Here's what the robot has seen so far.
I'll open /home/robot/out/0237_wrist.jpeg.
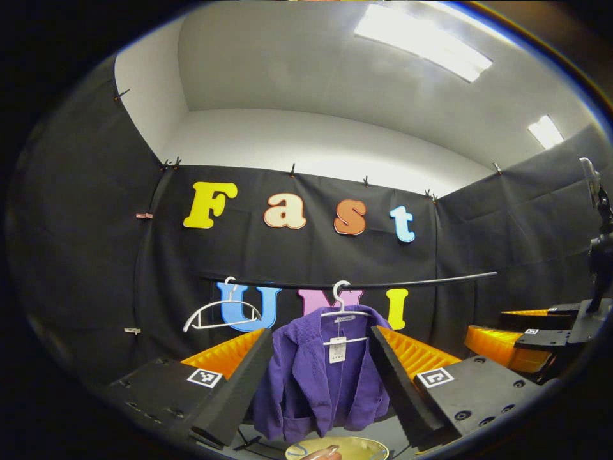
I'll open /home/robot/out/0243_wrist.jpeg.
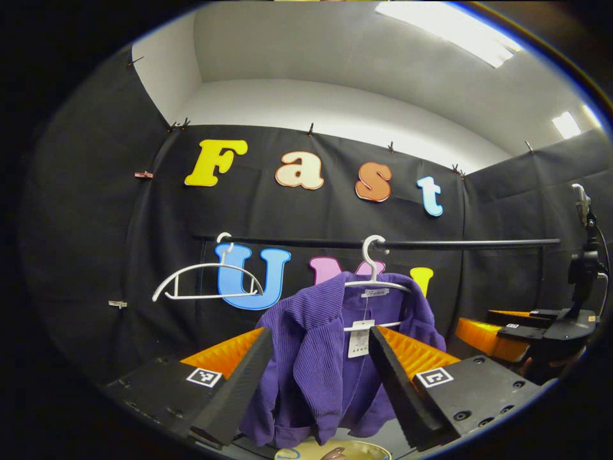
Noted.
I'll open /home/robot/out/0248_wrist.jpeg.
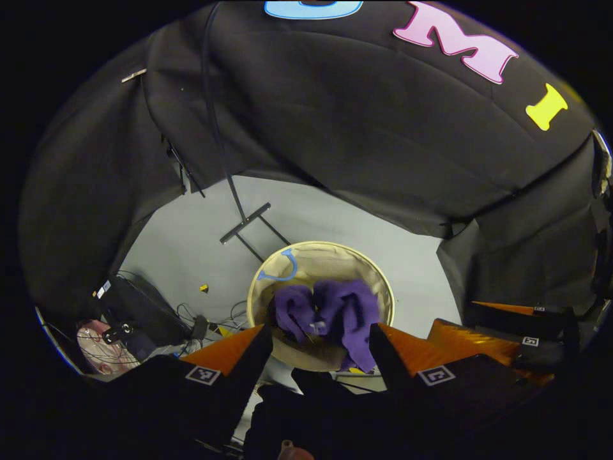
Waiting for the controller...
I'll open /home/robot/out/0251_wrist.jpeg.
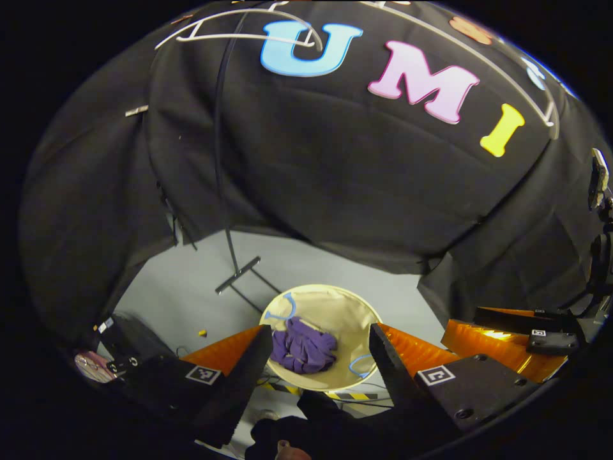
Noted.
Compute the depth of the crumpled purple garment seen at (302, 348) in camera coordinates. Close to 60.5 centimeters.
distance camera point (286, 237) Estimated at 121.4 centimeters.
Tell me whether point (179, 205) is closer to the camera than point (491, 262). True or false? False
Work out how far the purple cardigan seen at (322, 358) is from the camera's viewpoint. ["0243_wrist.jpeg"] 24.9 centimeters.
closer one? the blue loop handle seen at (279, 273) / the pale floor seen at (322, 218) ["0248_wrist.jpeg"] The blue loop handle is closer.
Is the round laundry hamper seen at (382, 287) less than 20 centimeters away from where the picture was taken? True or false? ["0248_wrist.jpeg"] False
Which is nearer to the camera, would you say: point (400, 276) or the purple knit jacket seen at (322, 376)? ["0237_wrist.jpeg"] The purple knit jacket seen at (322, 376), it seems.
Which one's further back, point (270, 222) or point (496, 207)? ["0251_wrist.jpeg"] Point (270, 222) lies farther out.
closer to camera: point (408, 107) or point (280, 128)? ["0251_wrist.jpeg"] The nearer one is point (408, 107).
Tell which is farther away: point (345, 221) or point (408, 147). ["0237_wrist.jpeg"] Point (408, 147) is further.
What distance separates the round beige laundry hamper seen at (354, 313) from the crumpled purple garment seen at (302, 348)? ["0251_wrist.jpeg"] It's about 23.8 centimeters.
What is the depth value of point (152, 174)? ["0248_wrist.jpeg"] Close to 87.0 centimeters.
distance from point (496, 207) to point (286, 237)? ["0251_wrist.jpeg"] It comes to 117.9 centimeters.
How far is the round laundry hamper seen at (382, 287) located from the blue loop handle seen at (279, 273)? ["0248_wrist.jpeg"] About 27.1 centimeters apart.
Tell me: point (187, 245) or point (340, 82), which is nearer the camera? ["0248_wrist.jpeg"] The closer one is point (340, 82).
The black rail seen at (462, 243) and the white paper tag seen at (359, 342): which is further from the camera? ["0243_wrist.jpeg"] The more distant is the white paper tag.
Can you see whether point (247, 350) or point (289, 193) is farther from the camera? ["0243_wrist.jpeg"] It would be point (289, 193).
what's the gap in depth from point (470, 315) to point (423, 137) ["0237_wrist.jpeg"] Close to 151.1 centimeters.
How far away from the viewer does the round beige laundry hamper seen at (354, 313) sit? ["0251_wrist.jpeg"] Looks like 59.0 centimeters.
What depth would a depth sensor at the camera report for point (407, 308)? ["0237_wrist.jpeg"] 99.2 centimeters or so.
